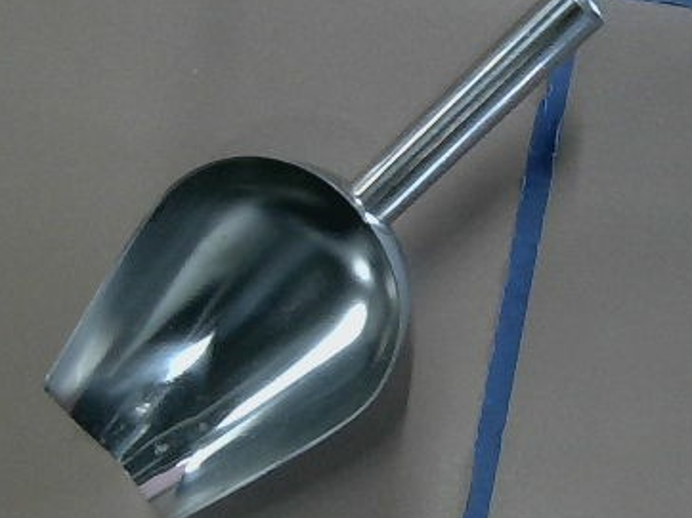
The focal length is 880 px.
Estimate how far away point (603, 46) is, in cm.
30.1
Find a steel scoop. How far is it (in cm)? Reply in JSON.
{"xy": [245, 327], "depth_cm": 28.9}
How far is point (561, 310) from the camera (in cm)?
30.9
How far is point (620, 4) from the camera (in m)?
0.299
